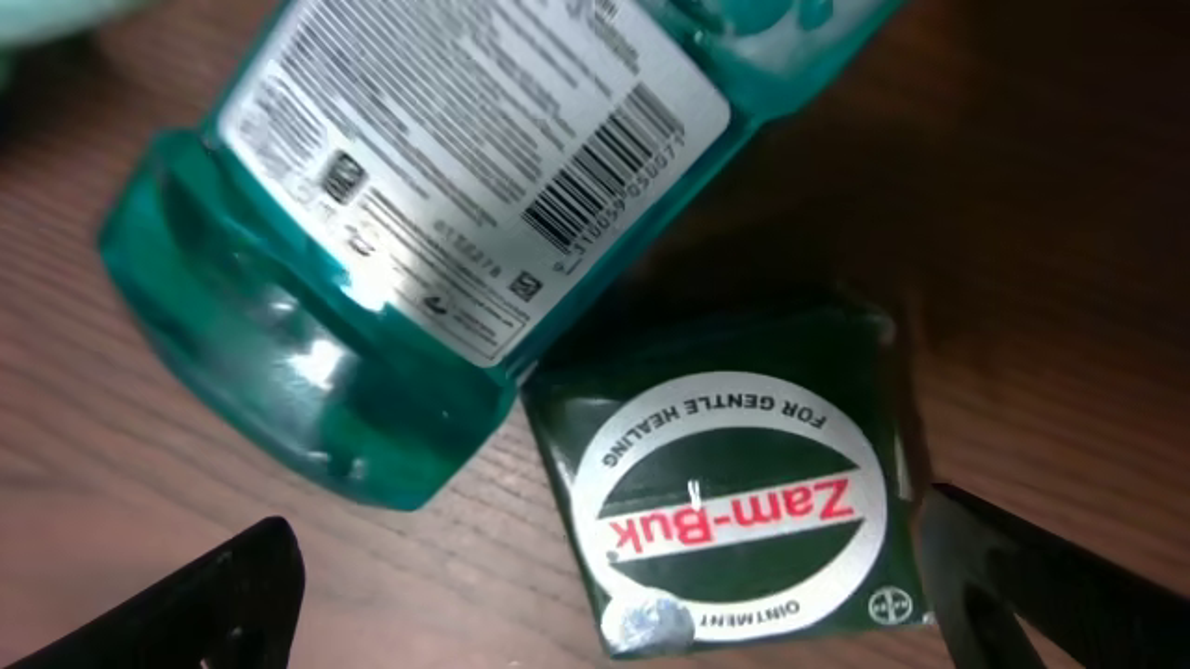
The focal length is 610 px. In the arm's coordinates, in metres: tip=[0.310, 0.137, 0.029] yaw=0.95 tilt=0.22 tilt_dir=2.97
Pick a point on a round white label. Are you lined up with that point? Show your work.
Round white label: at (724, 493)
Going straight down, the gripper lands at: (596, 508)
Gap right in the image: about 0.023 m
Gap up in the image: about 0.004 m
Image right, in the arm's axes = (cos(yaw), sin(yaw)) = (cos(0.95), sin(0.95)) = (0.582, 0.813)
Image up, in the arm's axes = (-sin(yaw), cos(yaw)) = (-0.813, 0.582)
Move = gap right * image right + gap up * image up = 0.023 * (0.582, 0.813) + 0.004 * (-0.813, 0.582) = (0.010, 0.021) m
New position = tip + move = (0.310, 0.137) + (0.010, 0.021) = (0.320, 0.158) m
Distance to move = sqrt(0.010^2 + 0.021^2) = 0.023 m
Lined up (within 0.02 m)? 0.023 >= 0.02, so no
